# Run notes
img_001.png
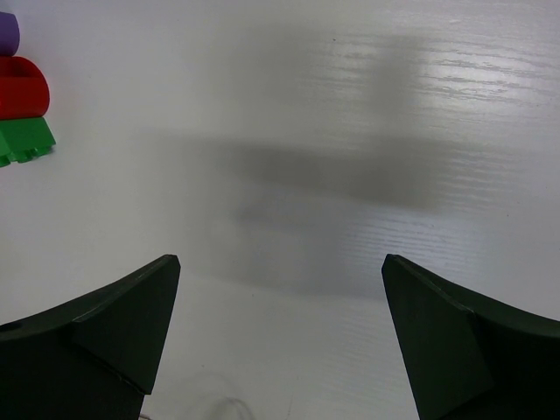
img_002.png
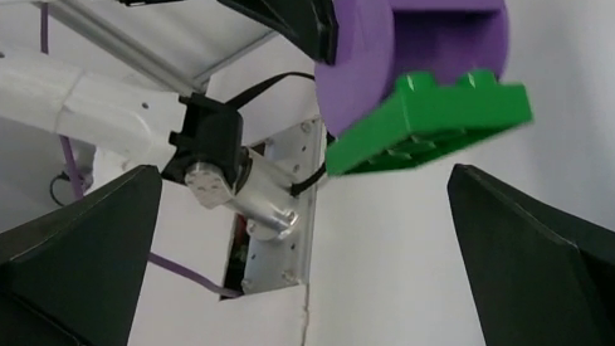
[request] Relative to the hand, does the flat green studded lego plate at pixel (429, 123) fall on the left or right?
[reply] right
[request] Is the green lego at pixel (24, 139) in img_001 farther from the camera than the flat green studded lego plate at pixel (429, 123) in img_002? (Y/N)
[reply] Y
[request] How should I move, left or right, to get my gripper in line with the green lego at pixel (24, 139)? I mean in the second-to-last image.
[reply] left
